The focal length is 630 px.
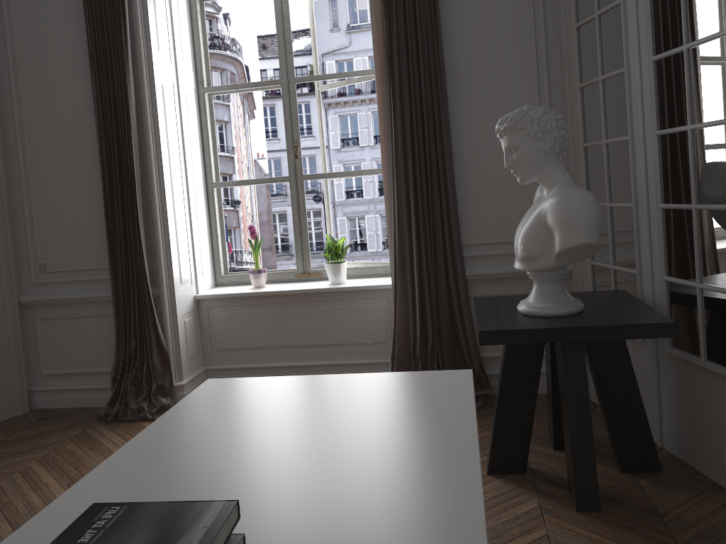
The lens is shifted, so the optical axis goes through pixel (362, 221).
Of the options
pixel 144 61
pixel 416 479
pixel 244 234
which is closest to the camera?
pixel 416 479

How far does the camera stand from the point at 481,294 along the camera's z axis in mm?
3935

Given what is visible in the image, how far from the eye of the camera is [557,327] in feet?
8.14

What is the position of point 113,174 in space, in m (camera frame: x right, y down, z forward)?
(-1.67, -0.31, 4.19)

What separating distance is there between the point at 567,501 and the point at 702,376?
79 centimetres

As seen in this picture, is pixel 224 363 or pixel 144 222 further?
pixel 224 363

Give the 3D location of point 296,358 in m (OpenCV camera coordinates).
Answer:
(-0.48, 0.99, 4.52)

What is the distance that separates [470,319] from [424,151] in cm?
108

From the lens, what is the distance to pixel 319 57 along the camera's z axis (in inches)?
298

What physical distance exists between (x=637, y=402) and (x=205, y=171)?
343cm

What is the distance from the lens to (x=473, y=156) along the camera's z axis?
12.8 ft

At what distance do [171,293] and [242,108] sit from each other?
3.85m

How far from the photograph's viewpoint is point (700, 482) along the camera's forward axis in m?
2.66

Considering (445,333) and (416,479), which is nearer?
(416,479)

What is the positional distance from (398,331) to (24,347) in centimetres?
267

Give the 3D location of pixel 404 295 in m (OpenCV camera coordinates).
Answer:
(0.26, 0.46, 3.91)

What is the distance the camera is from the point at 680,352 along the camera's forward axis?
9.20ft

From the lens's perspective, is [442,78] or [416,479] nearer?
[416,479]

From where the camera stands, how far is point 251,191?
7656 millimetres

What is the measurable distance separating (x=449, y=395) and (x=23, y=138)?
3.80 meters

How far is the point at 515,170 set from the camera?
9.01 ft

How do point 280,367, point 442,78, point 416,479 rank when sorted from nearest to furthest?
point 416,479 → point 442,78 → point 280,367

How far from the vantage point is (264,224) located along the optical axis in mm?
7682
